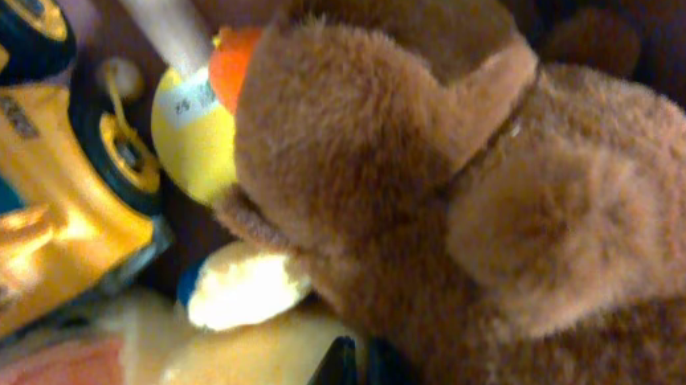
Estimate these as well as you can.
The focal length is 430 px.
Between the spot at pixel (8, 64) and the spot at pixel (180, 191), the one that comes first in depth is the spot at pixel (8, 64).
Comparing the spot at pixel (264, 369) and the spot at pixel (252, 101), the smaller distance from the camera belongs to the spot at pixel (252, 101).
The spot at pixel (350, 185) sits 7.8 cm from the camera.
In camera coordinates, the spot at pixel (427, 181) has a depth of 7.6 cm.
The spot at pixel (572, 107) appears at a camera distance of 7.4 cm.
